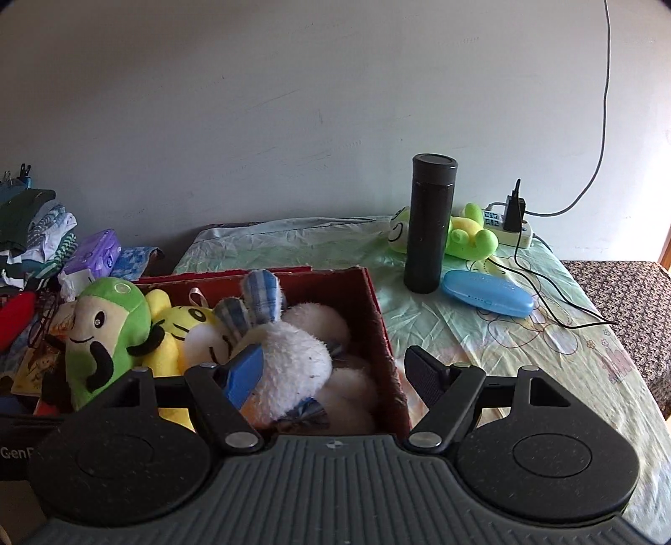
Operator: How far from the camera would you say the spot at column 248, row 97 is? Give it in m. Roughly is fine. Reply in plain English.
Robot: Relative to the camera, the spot at column 248, row 97 sits at a depth of 0.52 meters.
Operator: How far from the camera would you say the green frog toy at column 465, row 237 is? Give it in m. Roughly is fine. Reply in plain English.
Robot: Relative to the camera, the green frog toy at column 465, row 237 sits at a depth of 0.49 meters.
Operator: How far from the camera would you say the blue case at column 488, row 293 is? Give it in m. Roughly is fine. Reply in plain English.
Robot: Relative to the camera, the blue case at column 488, row 293 sits at a depth of 0.42 meters.
